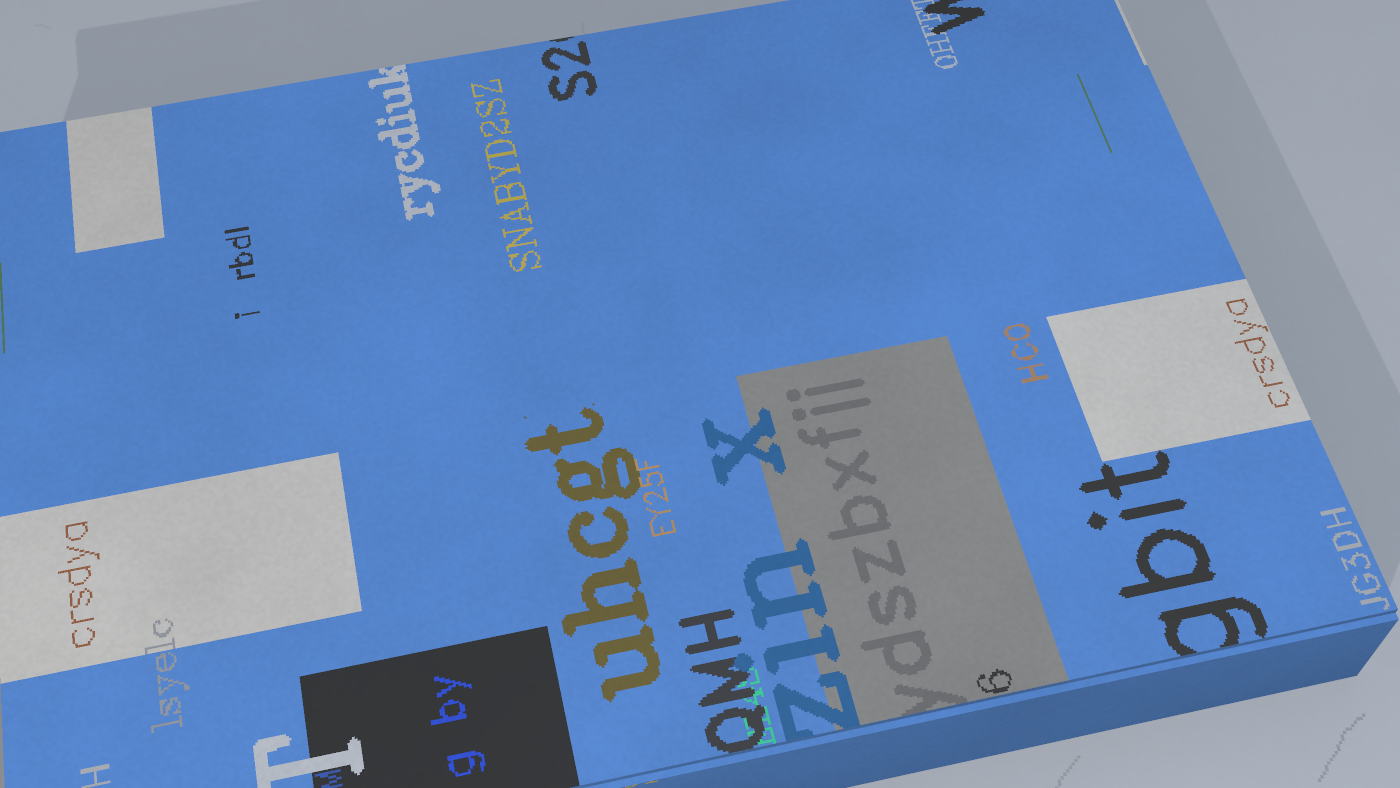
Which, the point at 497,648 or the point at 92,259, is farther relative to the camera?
the point at 92,259

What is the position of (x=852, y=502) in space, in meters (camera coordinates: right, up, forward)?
(0.021, -0.015, 0.259)

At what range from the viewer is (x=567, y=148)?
0.290 m

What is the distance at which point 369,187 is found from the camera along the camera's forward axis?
0.939ft

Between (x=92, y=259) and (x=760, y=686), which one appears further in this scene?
(x=92, y=259)

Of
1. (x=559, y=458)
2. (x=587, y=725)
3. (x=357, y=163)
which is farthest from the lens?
(x=357, y=163)

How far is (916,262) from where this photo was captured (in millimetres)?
280

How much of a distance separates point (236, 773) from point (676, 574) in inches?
2.41

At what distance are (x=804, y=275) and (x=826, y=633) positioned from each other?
0.057 meters

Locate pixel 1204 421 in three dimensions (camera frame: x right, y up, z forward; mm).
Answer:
(70, -4, 266)

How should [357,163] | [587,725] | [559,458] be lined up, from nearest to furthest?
[587,725] → [559,458] → [357,163]

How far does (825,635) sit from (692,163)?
0.261 ft

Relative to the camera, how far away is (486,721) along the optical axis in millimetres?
242

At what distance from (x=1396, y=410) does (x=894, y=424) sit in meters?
0.082

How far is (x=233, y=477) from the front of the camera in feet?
0.854

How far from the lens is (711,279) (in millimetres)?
278

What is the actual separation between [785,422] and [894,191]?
4.4 centimetres

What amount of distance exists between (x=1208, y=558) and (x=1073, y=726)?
0.095 ft

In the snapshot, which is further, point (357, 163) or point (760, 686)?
point (357, 163)

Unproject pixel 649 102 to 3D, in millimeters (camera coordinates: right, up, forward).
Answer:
(-8, 45, 295)

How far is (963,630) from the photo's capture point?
0.249 meters

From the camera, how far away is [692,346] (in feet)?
0.892

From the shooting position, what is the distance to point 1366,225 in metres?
0.308
